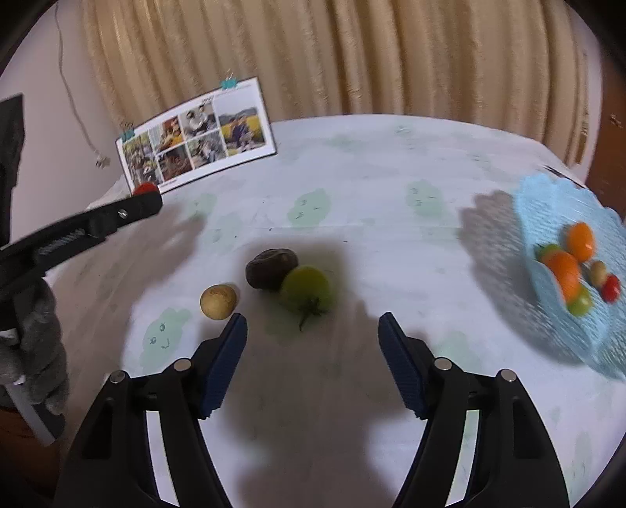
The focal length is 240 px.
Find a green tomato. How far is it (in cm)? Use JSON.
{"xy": [305, 290], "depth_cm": 14.3}
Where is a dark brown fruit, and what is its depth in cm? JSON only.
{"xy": [266, 272], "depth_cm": 16.3}
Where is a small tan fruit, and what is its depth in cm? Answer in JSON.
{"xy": [218, 300], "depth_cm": 15.6}
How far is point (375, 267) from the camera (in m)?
0.177
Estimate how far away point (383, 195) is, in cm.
23.7
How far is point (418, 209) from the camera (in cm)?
21.4
